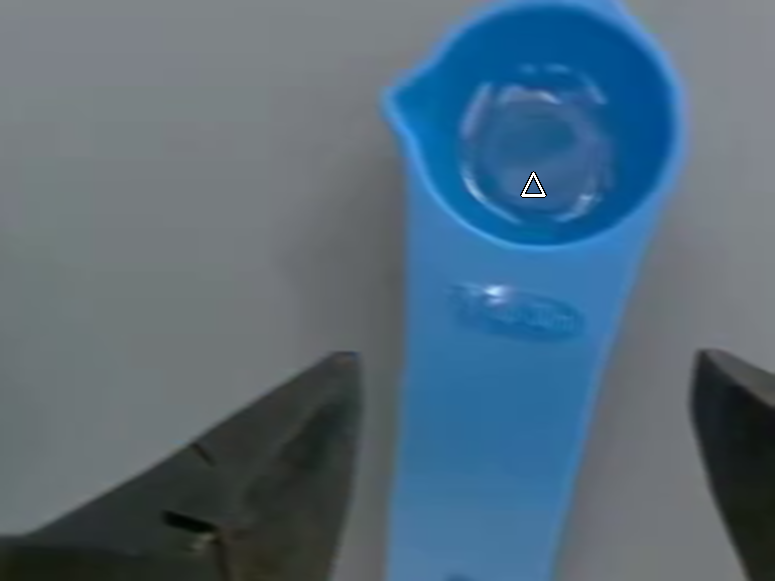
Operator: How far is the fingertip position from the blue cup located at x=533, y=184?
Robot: 1.8 inches
